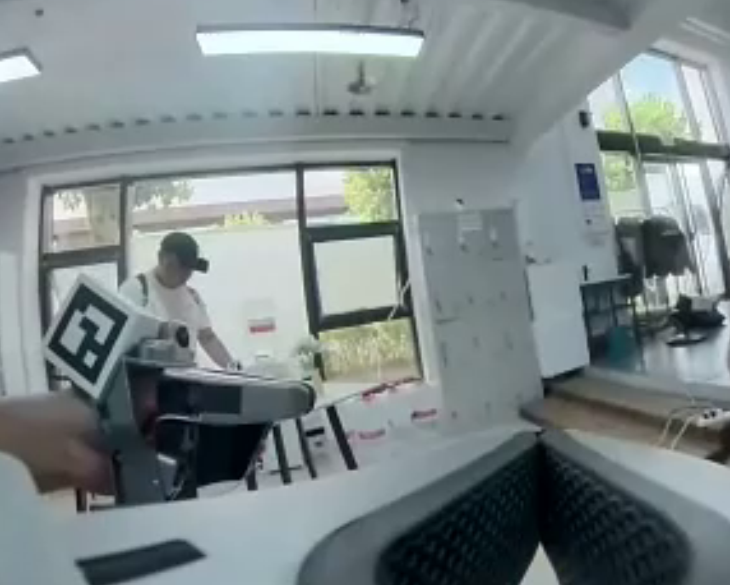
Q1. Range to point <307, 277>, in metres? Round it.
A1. ~3.93 m

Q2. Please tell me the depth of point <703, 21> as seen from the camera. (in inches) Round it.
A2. ~144 in

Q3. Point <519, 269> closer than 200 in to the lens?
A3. yes

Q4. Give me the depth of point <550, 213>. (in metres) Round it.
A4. ~3.78 m

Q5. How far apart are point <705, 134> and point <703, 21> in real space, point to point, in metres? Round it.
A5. ~2.04 m

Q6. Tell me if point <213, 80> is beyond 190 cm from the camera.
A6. yes

